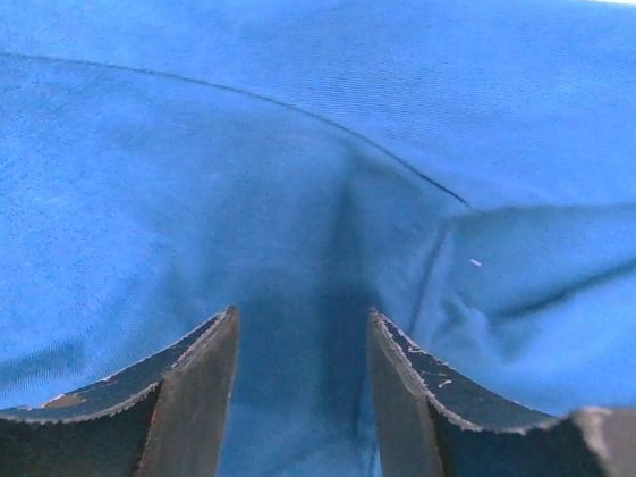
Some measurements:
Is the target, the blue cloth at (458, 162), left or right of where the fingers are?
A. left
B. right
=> B
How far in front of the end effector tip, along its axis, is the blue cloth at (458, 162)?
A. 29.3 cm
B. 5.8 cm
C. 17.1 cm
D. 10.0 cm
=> B
